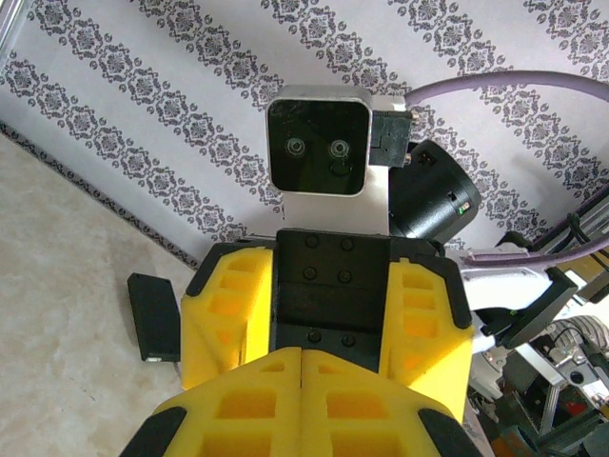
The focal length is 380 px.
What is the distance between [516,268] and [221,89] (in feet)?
1.772

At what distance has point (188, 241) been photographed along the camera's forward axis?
78.2cm

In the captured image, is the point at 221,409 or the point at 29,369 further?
the point at 29,369

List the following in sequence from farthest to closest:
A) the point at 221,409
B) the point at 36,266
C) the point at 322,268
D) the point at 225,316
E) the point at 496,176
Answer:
the point at 496,176, the point at 36,266, the point at 322,268, the point at 225,316, the point at 221,409

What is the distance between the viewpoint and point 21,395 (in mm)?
377

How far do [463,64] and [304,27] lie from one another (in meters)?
0.275

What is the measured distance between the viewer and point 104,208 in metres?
0.676

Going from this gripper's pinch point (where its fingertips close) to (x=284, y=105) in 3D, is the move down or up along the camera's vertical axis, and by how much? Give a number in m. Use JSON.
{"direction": "up", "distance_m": 0.085}

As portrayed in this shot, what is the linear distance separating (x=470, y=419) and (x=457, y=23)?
0.814 m

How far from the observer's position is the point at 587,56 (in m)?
0.613

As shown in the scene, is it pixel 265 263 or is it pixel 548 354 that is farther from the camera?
pixel 548 354

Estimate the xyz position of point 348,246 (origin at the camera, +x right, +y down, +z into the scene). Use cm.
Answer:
(2.2, 0.6, 16.7)

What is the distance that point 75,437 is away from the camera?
0.382 metres

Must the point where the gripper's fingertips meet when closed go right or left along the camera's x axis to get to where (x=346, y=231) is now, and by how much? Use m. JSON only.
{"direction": "right", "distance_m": 0.023}

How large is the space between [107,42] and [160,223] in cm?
33.9

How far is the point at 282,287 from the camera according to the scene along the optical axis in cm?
17.6

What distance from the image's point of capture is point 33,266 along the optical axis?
0.493 metres

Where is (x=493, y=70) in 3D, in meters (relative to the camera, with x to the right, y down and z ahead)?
(0.330, -0.271, 0.626)

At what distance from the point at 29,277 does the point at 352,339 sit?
0.482 metres

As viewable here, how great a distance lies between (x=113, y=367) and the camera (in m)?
0.467

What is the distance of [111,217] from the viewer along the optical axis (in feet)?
2.207

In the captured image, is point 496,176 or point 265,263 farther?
point 496,176

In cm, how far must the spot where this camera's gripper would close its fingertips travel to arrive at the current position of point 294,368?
1.6

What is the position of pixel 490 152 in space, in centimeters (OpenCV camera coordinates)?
(35.1, -14.4, 68.0)

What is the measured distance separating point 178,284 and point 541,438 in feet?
10.221

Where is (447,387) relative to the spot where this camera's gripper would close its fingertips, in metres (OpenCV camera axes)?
(0.042, 0.010, 0.012)

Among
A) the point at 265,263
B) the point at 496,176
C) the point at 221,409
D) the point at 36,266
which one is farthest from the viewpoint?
the point at 496,176
